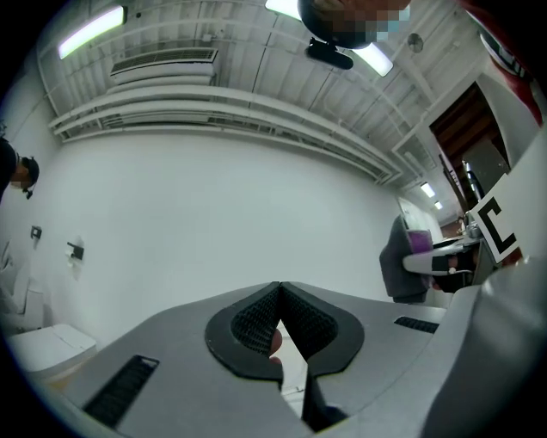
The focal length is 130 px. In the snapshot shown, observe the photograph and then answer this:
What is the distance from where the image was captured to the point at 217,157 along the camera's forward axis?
1.153 metres

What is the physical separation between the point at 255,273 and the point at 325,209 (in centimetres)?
94.3

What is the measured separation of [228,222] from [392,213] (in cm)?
270.0

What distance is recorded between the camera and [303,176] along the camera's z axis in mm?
1413

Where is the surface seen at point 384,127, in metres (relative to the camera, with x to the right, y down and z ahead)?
(1.728, -1.430, 1.380)

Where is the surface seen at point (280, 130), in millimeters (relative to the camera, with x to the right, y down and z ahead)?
(80, -1039, 1348)

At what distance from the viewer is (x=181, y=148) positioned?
1070 mm

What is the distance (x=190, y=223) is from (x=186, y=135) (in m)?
1.080

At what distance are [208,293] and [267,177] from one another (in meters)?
1.079

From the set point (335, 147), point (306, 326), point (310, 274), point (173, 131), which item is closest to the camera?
point (306, 326)

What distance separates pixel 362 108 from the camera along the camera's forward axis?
1.203 m

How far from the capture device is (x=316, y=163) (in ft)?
5.304

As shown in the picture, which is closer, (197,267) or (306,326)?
(306,326)

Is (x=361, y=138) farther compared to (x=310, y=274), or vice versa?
(x=361, y=138)

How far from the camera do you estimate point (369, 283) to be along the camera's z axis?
110.7cm

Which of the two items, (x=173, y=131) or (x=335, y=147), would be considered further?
(x=335, y=147)

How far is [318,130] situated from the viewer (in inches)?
52.10

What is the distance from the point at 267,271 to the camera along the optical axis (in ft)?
2.882

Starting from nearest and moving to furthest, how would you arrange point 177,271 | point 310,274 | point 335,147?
point 177,271
point 310,274
point 335,147

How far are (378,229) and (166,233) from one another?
235.8 centimetres

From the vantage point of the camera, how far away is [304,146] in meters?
1.463

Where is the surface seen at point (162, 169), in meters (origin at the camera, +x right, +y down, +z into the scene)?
(-0.989, -0.435, 0.923)

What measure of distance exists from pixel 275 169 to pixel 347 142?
1090 millimetres
